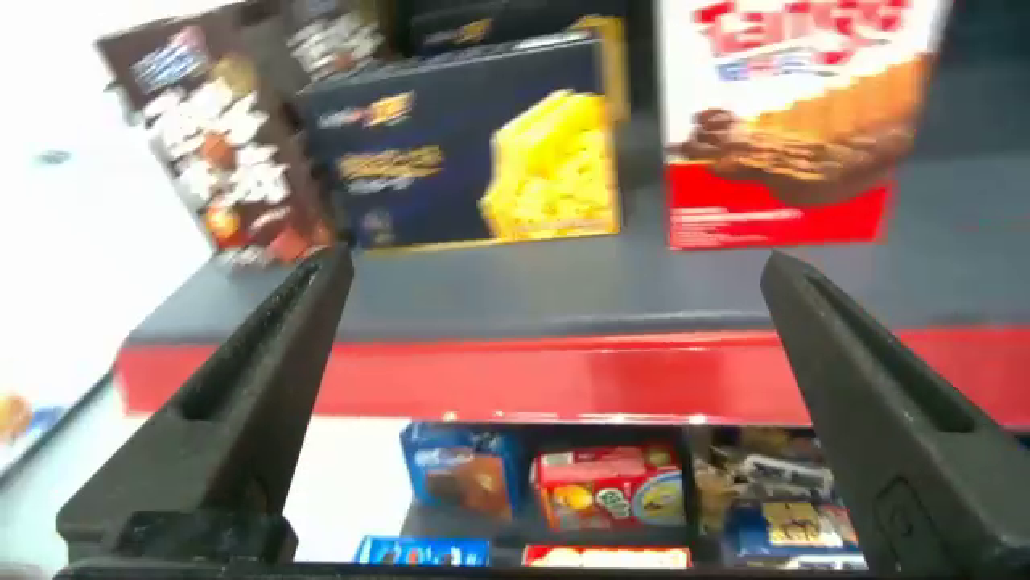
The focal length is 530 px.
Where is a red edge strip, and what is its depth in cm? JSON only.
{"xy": [688, 377], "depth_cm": 23.3}
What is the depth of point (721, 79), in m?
0.22
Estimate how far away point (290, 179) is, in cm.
31.0
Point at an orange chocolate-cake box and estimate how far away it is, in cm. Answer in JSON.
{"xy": [795, 74], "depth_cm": 21.0}
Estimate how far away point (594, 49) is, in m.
0.24
